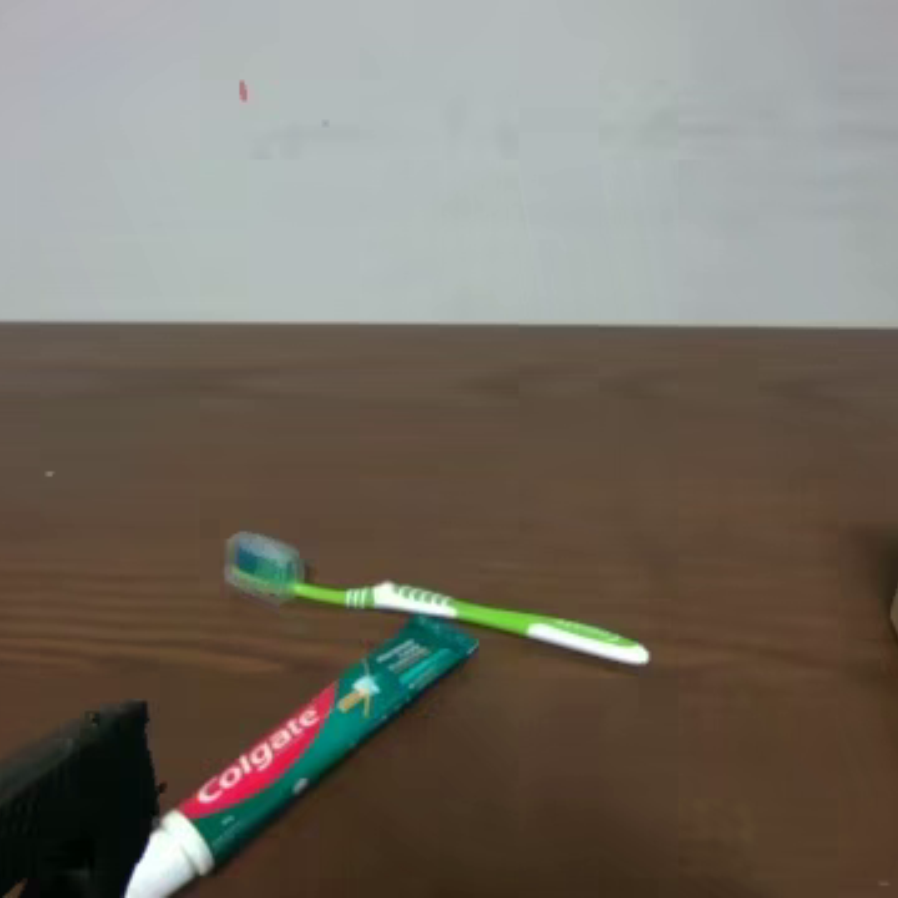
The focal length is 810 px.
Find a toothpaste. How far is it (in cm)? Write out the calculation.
Location: (200, 834)
Endpoints: (272, 731), (311, 780)
Size in pixels = sqrt((311 - 272)^2 + (780 - 731)^2) = 63 px
Physical size: about 2.1 cm
Depth = focal length * physical size / size in pixels = 810 * 2.1 / 63 = 27.0 cm
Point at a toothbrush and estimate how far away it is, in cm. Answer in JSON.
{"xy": [260, 560], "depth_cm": 35.5}
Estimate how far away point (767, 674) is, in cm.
32.4
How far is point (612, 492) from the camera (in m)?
0.432
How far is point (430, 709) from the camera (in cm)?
30.9
